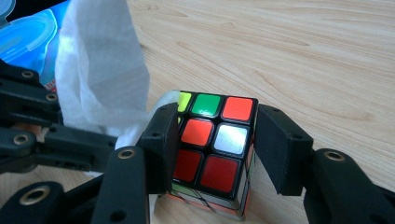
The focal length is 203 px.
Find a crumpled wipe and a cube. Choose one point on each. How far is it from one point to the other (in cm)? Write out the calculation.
Crumpled wipe: pixel (100, 74), depth ≈ 8.2 cm
Cube: pixel (212, 144), depth ≈ 9.4 cm
Difference in the image plane ≈ 5.5 cm
Depth difference = 9.4 − 8.2 = 1.2 cm
Total distance = √(difference in the image plane² + depth difference²) = √(5.5² + 1.2²) = 5.6 cm
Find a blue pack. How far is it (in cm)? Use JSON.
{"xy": [32, 36], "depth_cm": 21.3}
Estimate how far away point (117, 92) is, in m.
0.091
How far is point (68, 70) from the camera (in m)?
0.079
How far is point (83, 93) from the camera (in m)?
0.083
